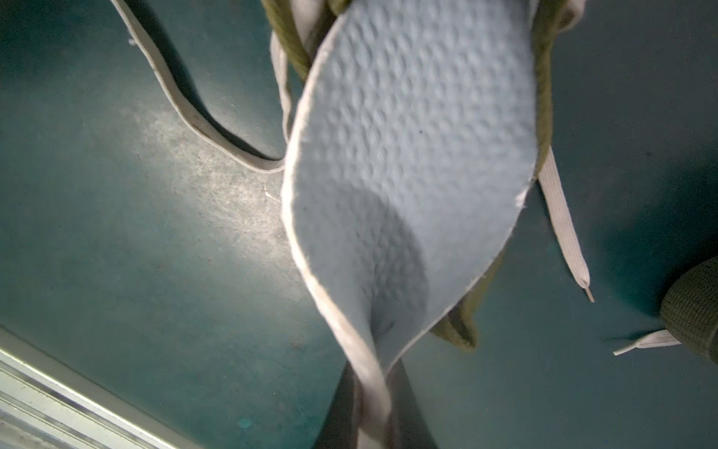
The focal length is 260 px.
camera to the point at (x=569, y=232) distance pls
Roughly 6.8 in

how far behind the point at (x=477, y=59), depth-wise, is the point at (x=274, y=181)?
Roughly 3.4 in

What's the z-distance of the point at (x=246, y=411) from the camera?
Roughly 9.0 in

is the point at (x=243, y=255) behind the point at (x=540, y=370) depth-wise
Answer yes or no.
No

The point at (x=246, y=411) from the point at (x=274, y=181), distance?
Roughly 7.7 in

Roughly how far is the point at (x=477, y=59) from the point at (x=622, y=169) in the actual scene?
Roughly 6.3 in

